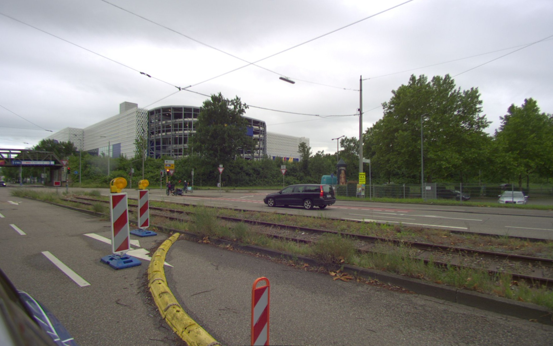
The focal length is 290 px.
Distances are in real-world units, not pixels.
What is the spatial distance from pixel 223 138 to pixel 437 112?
40.7 m

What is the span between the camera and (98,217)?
1237 cm

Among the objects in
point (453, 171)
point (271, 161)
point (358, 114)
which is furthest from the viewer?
point (271, 161)

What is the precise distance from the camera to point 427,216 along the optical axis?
13.3 metres

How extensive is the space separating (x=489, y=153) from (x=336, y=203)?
97.8 feet

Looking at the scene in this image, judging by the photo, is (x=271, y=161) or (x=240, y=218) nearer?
(x=240, y=218)

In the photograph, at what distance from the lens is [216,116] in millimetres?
64837

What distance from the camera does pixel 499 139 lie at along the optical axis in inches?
1668

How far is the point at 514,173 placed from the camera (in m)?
38.3

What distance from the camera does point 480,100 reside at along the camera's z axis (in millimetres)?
35081

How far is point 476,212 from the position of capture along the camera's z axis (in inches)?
590

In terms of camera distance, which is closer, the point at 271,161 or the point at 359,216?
the point at 359,216

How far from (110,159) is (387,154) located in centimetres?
6008

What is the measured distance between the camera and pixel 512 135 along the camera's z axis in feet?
139

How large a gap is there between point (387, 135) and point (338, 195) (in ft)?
92.1

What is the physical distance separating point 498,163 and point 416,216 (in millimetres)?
33525

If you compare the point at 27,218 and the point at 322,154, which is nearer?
the point at 27,218

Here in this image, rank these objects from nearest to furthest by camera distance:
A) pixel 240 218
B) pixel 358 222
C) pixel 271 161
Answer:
pixel 358 222, pixel 240 218, pixel 271 161

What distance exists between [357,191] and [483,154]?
20261mm

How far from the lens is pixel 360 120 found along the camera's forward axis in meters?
24.2

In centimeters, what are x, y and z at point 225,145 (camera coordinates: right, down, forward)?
(-1010, -555, 6188)

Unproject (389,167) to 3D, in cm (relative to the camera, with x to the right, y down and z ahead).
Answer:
(1572, -60, 3861)

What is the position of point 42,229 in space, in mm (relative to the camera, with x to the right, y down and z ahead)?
(-7149, 1735, 8957)
